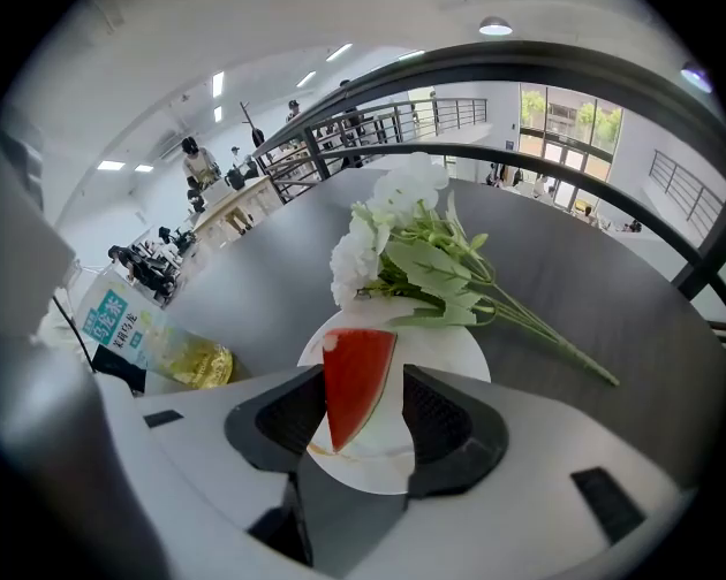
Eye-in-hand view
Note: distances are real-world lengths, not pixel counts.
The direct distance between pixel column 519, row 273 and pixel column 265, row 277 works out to 33 cm.
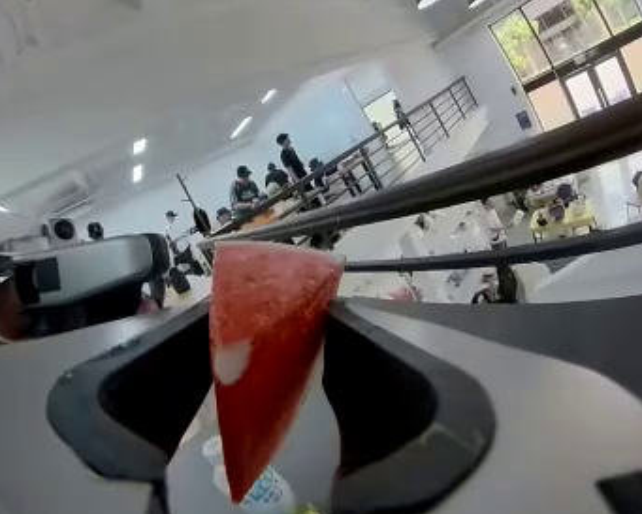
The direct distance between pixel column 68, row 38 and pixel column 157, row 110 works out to 108 cm.
